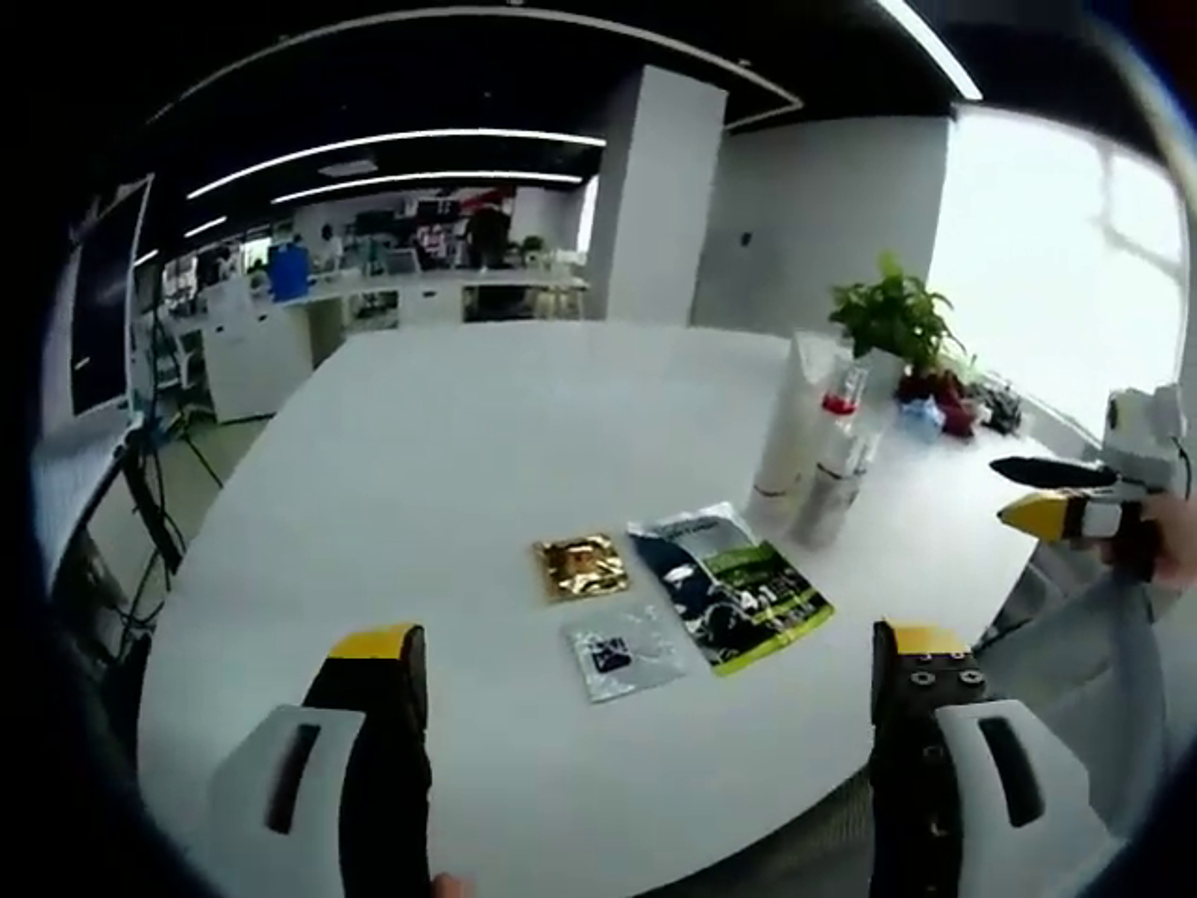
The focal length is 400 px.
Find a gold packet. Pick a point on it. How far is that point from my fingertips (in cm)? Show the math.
Where the fingertips would meet: at (629, 612), depth ≈ 12.4 cm
Gold packet: at (578, 564), depth ≈ 30.3 cm
Ahead = object depth − fingertip depth = 30.3 − 12.4 = 17.9 cm
Right of the fingertips ≈ -4.4 cm
Down from the fingertips ≈ 3.2 cm
Straight-line distance = √(ahead² + right² + down²) = √(17.9² + (-4.4)² + 3.2²) = 18.7 cm
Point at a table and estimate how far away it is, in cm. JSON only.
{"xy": [470, 431], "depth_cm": 46.7}
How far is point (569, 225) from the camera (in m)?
4.798
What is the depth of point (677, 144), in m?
2.160
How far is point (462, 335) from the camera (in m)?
0.883
